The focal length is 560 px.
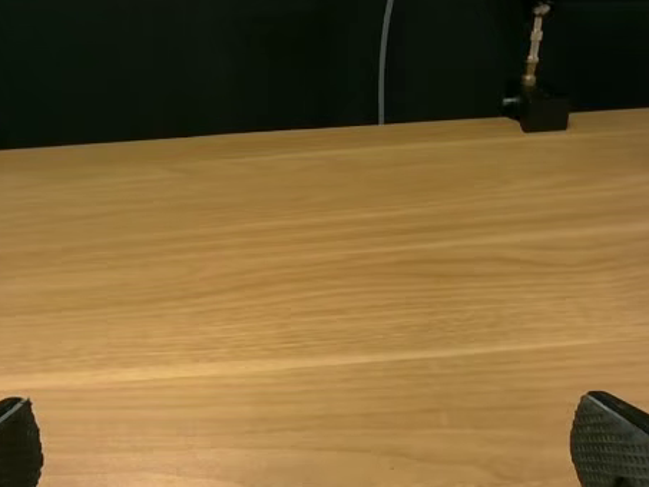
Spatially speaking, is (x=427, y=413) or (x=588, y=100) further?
(x=588, y=100)

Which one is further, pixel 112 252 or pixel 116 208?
pixel 116 208

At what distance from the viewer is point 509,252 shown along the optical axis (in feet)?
1.31

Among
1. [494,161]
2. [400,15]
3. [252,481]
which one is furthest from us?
[400,15]

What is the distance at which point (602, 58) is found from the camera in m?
0.70

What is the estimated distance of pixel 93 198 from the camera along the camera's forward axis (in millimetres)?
483

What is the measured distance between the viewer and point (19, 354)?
0.32 m

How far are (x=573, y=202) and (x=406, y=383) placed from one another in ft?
0.81

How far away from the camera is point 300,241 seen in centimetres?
41.7

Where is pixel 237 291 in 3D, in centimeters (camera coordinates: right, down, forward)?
(-5.8, 3.1, 36.8)

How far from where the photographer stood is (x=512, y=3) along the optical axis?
2.131ft

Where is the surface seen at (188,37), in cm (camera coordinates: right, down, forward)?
(-15.8, -23.8, 63.2)

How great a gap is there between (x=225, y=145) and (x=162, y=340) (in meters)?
0.29

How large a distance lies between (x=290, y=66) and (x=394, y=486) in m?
0.53

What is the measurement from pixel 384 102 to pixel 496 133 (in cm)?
16.7

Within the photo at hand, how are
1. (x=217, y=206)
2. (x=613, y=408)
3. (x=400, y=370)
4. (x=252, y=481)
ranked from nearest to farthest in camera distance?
(x=613, y=408), (x=252, y=481), (x=400, y=370), (x=217, y=206)

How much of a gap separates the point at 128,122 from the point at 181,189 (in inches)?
9.49

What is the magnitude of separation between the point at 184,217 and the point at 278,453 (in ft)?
0.79

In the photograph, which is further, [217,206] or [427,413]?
[217,206]

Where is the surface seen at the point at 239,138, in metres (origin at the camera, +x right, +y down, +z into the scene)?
(-0.090, -0.112, 0.589)

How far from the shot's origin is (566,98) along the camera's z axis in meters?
0.57

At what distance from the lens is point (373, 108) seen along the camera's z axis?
69.9 cm

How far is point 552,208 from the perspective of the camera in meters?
0.45
